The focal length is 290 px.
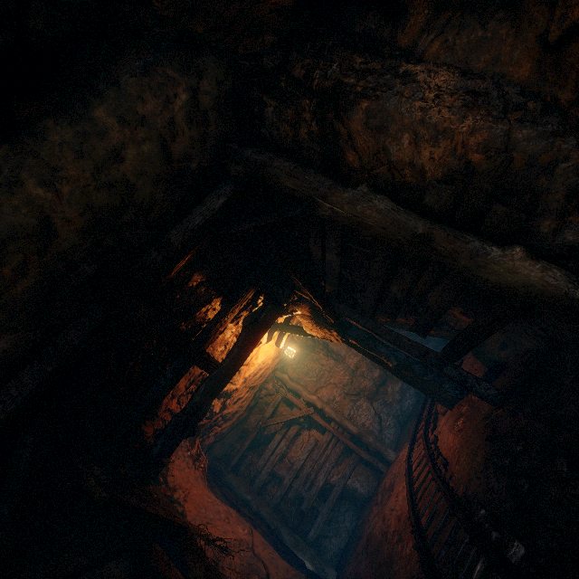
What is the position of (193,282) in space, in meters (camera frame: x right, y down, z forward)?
(-1.46, -0.10, 4.38)

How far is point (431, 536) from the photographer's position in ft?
12.5

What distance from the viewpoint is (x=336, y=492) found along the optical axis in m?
8.70

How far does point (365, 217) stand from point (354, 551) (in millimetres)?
8730

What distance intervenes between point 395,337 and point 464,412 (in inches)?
86.2

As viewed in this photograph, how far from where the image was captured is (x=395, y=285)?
3.77 metres

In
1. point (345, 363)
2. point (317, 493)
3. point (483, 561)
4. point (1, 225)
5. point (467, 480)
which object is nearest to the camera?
point (1, 225)

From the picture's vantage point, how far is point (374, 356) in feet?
21.4

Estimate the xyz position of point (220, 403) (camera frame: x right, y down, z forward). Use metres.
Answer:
(-1.75, 2.88, 7.34)

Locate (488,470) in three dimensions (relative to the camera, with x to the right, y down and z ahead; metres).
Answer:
(2.33, 2.12, 3.38)

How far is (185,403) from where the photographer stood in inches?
229

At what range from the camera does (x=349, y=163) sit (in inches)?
123

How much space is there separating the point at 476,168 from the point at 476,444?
352 centimetres

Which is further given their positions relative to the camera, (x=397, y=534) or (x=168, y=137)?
(x=397, y=534)

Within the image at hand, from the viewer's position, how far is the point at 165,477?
5.16 metres

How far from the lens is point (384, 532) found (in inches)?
219

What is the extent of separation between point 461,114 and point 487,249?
1.13m

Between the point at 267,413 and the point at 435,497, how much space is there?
6.31 m

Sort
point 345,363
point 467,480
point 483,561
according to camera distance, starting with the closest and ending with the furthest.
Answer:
point 483,561, point 467,480, point 345,363

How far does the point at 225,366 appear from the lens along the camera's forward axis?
504cm

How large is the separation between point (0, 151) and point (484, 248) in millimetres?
4082

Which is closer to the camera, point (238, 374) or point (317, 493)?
point (238, 374)

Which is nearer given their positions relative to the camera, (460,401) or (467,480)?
(467,480)
